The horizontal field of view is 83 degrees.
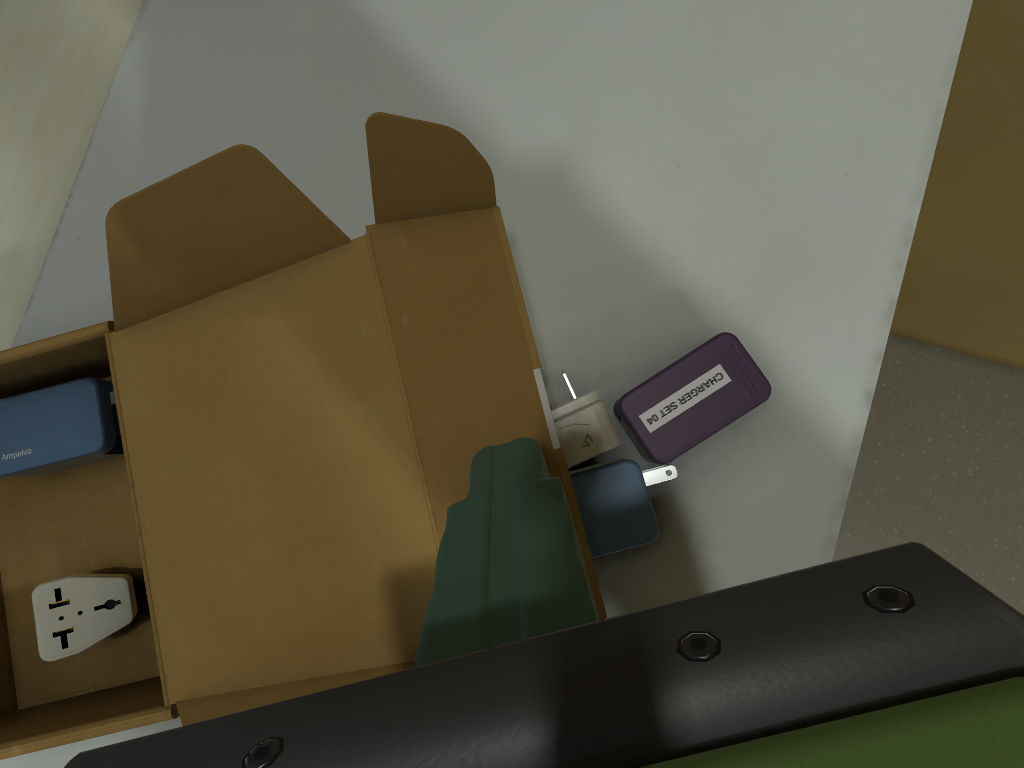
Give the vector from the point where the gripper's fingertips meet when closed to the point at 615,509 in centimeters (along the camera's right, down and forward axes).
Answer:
(4.5, 2.6, 7.1)

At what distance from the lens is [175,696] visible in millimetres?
231

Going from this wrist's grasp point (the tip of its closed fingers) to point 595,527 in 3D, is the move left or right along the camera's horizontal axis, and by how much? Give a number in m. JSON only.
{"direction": "right", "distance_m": 0.036}

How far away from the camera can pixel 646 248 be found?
0.976 feet

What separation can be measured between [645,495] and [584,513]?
0.092 ft

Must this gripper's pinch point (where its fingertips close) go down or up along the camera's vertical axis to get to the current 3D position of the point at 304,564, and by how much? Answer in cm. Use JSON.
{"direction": "down", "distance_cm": 3.9}

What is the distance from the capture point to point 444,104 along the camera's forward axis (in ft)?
1.037

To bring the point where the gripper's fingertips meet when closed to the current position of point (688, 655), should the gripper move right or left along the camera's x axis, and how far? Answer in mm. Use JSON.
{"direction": "right", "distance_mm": 18}

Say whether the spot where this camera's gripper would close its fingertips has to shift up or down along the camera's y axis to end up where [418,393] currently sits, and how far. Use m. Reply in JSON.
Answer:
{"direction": "up", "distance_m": 0.026}

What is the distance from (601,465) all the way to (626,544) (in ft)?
0.117

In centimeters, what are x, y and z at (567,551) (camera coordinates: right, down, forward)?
(1.1, 3.2, 10.9)

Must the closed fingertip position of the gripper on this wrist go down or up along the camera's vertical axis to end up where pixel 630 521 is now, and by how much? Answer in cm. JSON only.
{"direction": "down", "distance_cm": 3.1}

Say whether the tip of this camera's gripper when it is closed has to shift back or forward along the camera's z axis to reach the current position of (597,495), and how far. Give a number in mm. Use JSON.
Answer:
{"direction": "forward", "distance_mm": 72}

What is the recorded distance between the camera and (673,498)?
0.282 metres

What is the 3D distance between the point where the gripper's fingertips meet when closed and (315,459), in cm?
8.4

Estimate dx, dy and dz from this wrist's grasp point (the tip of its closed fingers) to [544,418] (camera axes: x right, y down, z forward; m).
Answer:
(0.012, -0.016, 0.037)

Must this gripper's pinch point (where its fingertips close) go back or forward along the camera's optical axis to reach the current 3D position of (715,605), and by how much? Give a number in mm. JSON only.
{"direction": "back", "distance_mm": 115}

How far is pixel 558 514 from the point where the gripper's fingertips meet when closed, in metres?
0.061

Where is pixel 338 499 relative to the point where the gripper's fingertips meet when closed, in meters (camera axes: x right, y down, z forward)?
(-0.066, 0.014, 0.033)

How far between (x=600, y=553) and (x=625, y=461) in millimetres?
42
